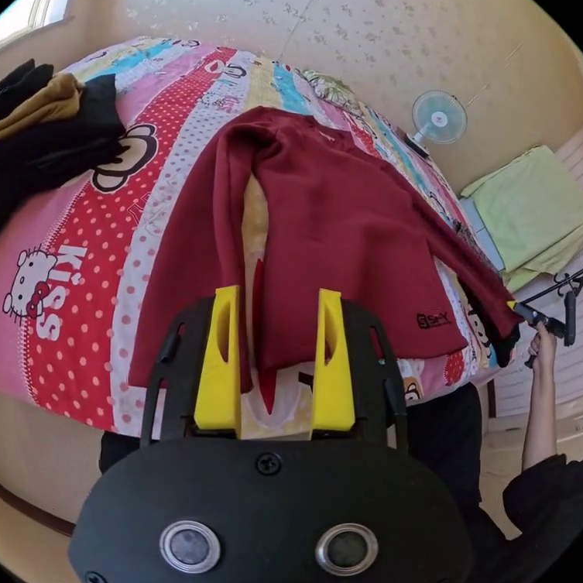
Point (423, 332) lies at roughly 38 cm from the camera.
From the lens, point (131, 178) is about 27 cm away.
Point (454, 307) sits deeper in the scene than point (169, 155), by 22 cm.
